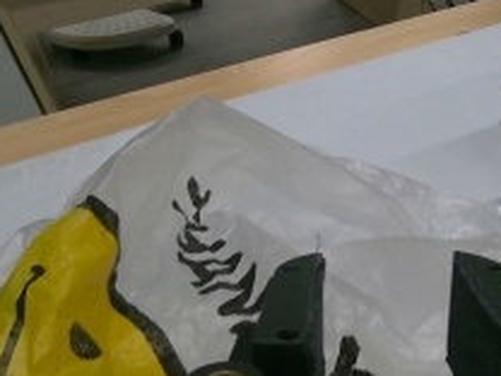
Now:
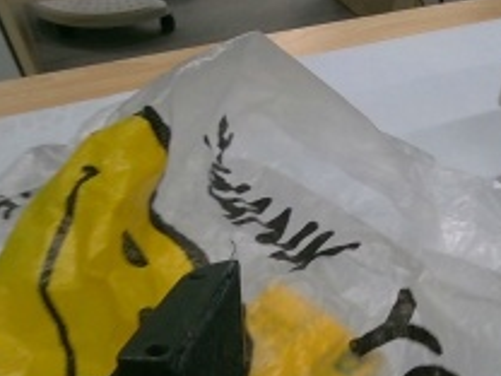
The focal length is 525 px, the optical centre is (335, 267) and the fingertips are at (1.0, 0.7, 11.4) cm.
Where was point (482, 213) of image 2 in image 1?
[489, 238]
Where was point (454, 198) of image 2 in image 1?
[454, 230]
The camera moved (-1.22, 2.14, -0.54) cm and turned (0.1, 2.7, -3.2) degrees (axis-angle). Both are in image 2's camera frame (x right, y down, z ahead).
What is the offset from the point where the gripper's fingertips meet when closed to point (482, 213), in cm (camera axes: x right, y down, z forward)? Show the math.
Match in image 1: (489, 238)
Lens distortion: small
Without the rotation = (489, 238) rotated by (-0.1, -2.7, 3.2) degrees = (464, 247)
Disparity in y = 247 − 213 = 34 px
Pixels from centre = 247 − 267 = -20 px
Depth = (focal length × move down − pixels from centre × move ahead) ÷ disparity = (525 × 2.14 − (-20) × (-0.54)) ÷ 34 = (1123.5 − 10.8) ÷ 34 = 1112.7 ÷ 34 = 32.7 cm
Right of the camera = (x − centre x) × depth ÷ focal length = (482 − 335) × 32.7 ÷ 525 = 9.2 cm
Down from the camera = (y − centre y) × depth ÷ focal length = (213 − 267) × 32.7 ÷ 525 = -3.4 cm
Offset = (right, down, depth) − fingertips = (9.2, -3.4, 32.7) − (1.0, 0.7, 11.4) = (8.2, -4.1, 21.3) cm
Would the fingertips close on that exact spot? no
